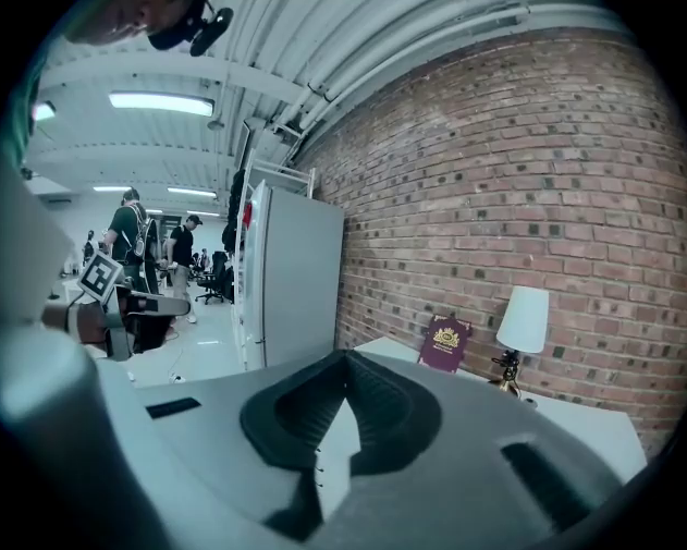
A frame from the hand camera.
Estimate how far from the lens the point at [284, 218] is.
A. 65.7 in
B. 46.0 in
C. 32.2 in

C. 32.2 in

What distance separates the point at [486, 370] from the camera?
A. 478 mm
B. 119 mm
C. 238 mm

A. 478 mm

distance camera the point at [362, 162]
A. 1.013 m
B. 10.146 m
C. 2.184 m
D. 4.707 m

A. 1.013 m

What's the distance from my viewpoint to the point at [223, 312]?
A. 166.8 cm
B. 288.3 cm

B. 288.3 cm

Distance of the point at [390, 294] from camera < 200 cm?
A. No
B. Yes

B. Yes

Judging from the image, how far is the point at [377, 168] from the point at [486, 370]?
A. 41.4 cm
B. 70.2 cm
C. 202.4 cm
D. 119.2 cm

D. 119.2 cm

